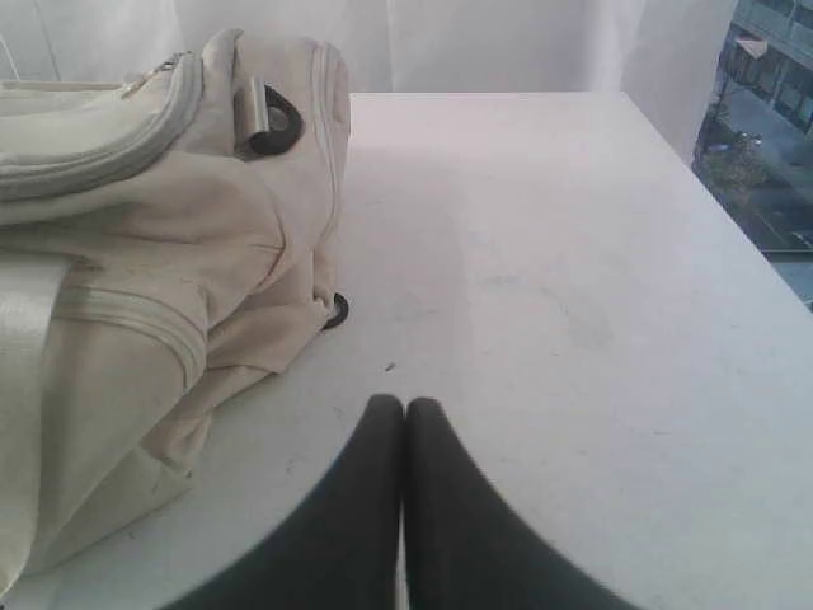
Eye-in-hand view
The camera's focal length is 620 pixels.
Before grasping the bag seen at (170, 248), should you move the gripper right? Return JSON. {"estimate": false}
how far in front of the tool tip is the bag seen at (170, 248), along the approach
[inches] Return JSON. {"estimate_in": 5.4}
